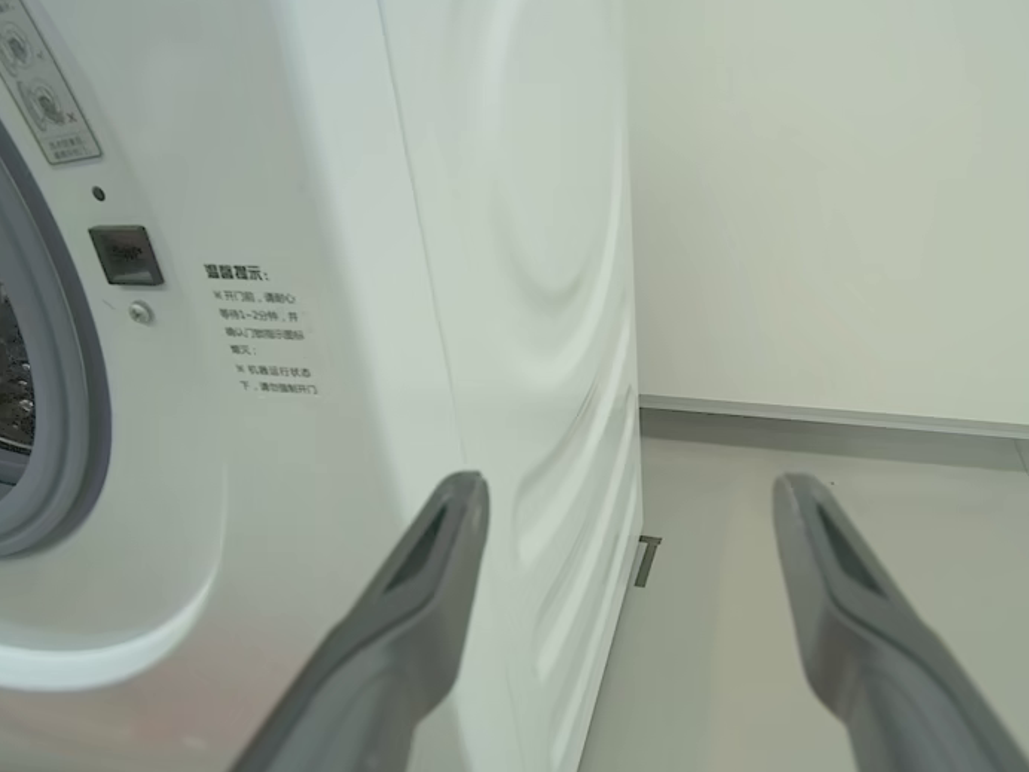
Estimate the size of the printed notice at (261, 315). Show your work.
Actual span: about 4.4 cm
Edges: (249, 266), (283, 396)
Apparent span = sqrt((283 - 249)^2 + (396 - 266)^2) = 134 px
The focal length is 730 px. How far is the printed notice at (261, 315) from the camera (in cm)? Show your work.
Distance = focal length * actual span / apparent span = 730 * 4.4 / 134 = 24.0 cm
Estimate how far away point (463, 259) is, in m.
0.302
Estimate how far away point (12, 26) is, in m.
0.219
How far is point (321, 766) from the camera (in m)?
0.065
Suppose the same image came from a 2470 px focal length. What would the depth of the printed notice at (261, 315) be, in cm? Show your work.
Distance = focal length * actual span / apparent span = 2470 * 4.4 / 134 = 81.1 cm
